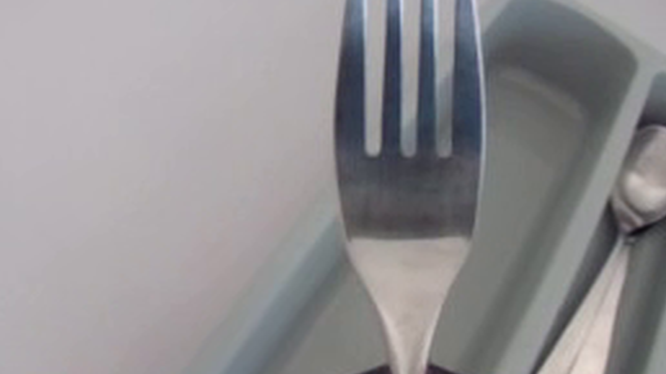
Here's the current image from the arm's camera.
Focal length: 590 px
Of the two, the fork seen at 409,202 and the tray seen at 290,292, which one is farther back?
the tray
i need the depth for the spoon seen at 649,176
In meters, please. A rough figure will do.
0.27 m
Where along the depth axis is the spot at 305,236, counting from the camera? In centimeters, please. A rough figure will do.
20 cm
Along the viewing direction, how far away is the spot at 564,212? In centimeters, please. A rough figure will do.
24 cm
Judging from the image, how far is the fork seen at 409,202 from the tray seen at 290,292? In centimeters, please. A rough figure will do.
11 cm
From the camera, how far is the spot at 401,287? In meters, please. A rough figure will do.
0.09 m
